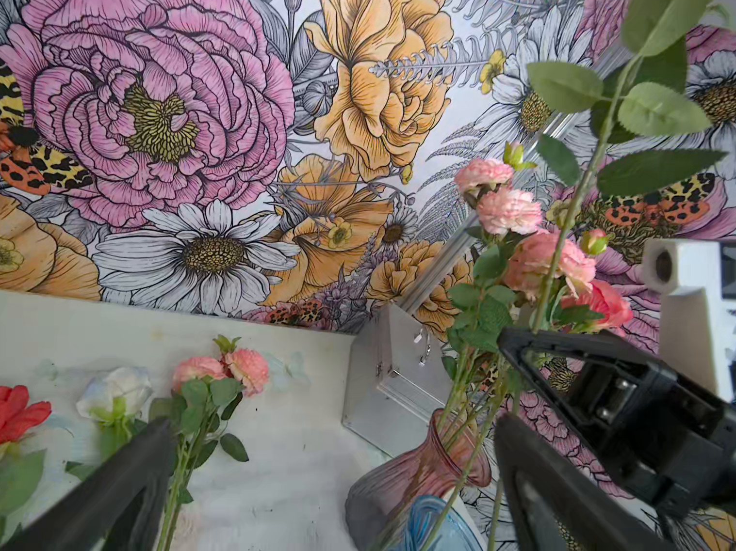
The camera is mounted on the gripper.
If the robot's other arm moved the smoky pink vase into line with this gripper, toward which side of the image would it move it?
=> left
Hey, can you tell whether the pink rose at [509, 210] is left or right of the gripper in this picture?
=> right
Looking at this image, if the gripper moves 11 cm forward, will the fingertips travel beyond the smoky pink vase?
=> no
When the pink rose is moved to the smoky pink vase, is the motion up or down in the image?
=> down
